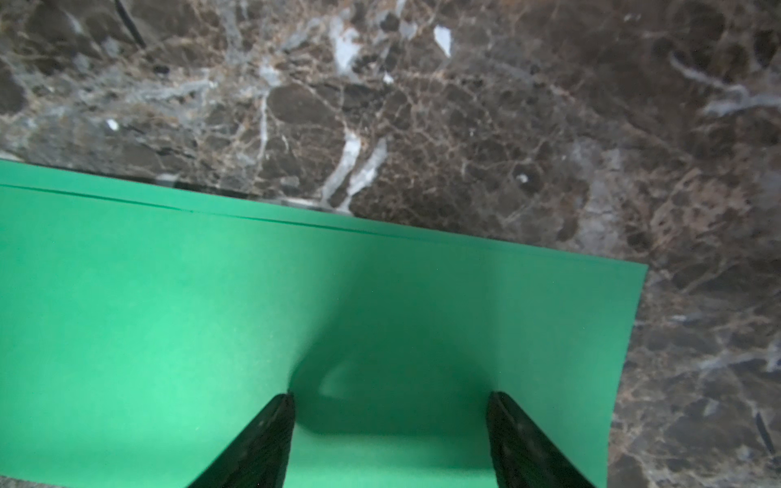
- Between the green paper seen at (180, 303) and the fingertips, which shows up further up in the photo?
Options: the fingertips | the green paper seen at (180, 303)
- the green paper seen at (180, 303)
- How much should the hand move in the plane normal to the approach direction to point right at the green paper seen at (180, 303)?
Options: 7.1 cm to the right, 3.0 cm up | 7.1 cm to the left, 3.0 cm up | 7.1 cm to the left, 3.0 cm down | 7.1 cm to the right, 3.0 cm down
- 7.1 cm to the left, 3.0 cm up
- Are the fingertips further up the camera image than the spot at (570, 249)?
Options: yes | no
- no
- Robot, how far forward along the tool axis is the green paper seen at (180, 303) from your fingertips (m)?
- 0.013 m
